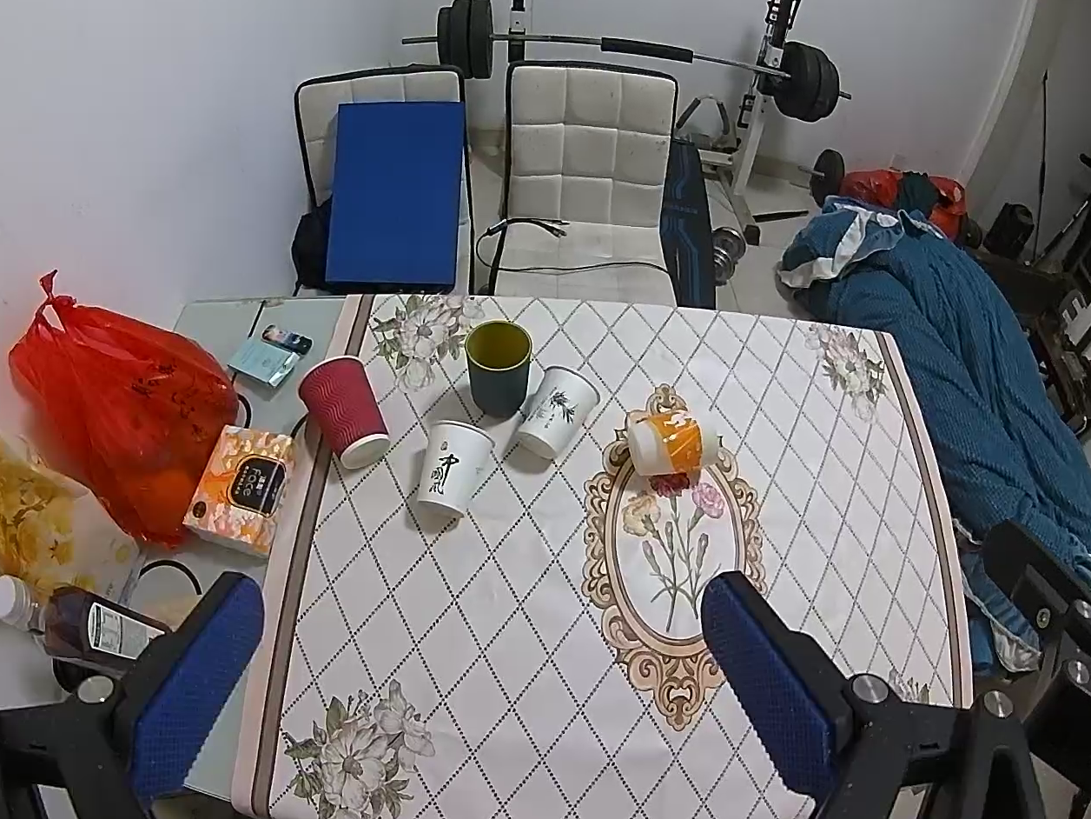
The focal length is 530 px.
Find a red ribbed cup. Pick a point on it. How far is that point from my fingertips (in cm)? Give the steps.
Where the fingertips would meet: pixel (479, 555), depth ≈ 13.1 cm
Red ribbed cup: pixel (339, 395), depth ≈ 58.4 cm
Forward = object depth - fingertip depth = 58.4 - 13.1 = 45.3 cm
Right of the fingertips ≈ -15.9 cm
Down from the fingertips ≈ -5.9 cm
Distance = sqrt(forward^2 + right^2 + down^2) = sqrt(45.3^2 + (-15.9)^2 + (-5.9)^2) = 48.4 cm
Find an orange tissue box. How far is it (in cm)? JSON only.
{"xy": [238, 501], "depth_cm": 54.0}
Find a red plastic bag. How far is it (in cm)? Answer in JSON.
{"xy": [136, 402], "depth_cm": 50.3}
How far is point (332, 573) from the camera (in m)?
0.551
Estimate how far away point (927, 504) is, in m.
0.550
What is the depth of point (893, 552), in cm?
52.2
